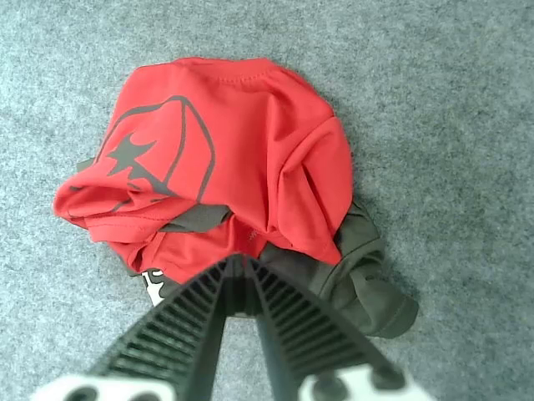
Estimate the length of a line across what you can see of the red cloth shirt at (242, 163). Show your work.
Real size ~ 18.0 cm
Endpoints: (63, 185), (349, 150)
Size in the image = sqrt((349 - 63)**2 + (185 - 150)**2) = 288 px
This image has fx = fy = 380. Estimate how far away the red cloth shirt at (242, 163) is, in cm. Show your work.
Distance from the camera = focal length * real size / size in the image = 380 * 18.0 / 288 = 23.8 cm
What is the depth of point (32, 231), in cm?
31.0
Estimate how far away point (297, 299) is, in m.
0.104
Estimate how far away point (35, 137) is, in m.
0.313
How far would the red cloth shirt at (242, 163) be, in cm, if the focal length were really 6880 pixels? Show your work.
Distance from the camera = focal length * real size / size in the image = 6880 * 18.0 / 288 = 430.0 cm
